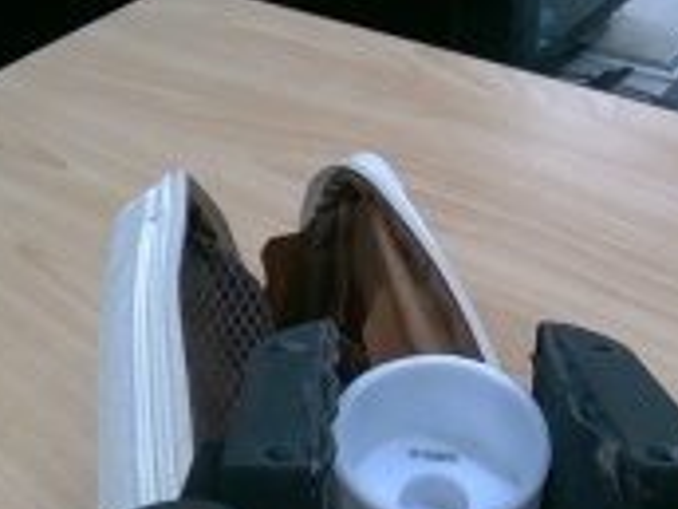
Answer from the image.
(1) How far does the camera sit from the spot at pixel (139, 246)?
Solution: I'd estimate 19.8 centimetres.
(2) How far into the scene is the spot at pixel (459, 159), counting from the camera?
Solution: The depth is 40.8 centimetres.
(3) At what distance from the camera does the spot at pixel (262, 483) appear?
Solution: The depth is 7.3 centimetres.
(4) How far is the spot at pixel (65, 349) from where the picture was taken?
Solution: Its depth is about 33.5 centimetres.
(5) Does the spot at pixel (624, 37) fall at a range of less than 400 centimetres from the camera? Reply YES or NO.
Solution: YES
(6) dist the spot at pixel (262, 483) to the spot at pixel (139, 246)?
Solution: About 13.3 centimetres.
